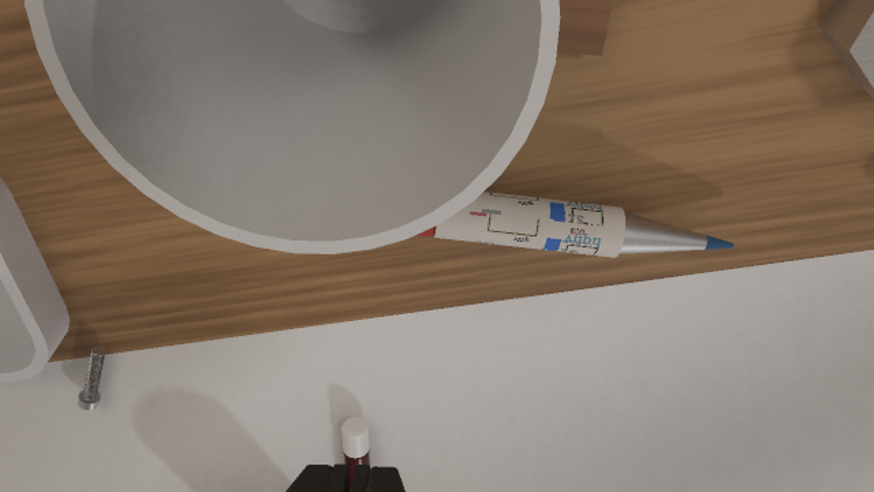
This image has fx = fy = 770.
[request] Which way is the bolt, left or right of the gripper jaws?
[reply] Left for the bolt.
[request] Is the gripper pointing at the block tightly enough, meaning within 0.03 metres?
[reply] nope
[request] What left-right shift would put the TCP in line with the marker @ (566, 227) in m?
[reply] Looks like 0.047 metres to the right.
